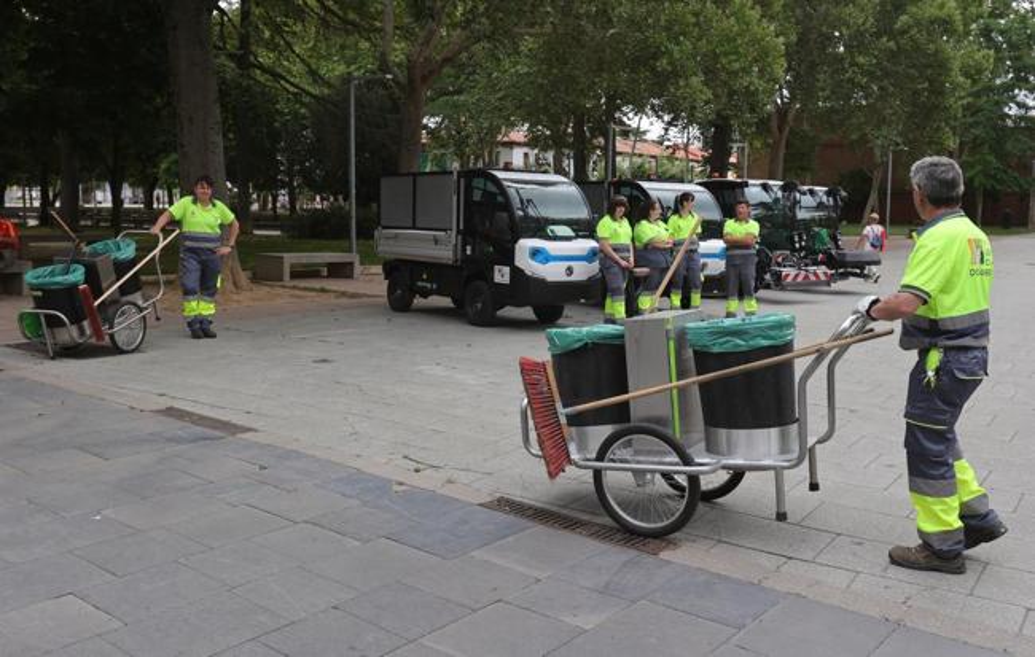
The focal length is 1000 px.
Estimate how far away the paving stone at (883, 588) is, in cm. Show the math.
Endpoints: (852, 582), (916, 596)
True span ≈ 27.4 cm
Apparent span = sqrt((916 - 852)^2 + (596 - 582)^2) = 66 px
Distance = focal length * true span / apparent span = 1000 * 27.4 / 66 = 415.2 cm
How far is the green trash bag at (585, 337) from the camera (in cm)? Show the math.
Endpoints: (547, 342), (624, 333)
True span ≈ 39.0 cm
Apparent span = sqrt((624 - 547)^2 + (342 - 333)^2) = 78 px
Distance = focal length * true span / apparent span = 1000 * 39.0 / 78 = 500.0 cm
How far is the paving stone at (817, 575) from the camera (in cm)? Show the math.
Endpoints: (781, 565), (852, 580)
True span ≈ 31.8 cm
Apparent span = sqrt((852 - 781)^2 + (580 - 565)^2) = 73 px
Distance = focal length * true span / apparent span = 1000 * 31.8 / 73 = 435.6 cm
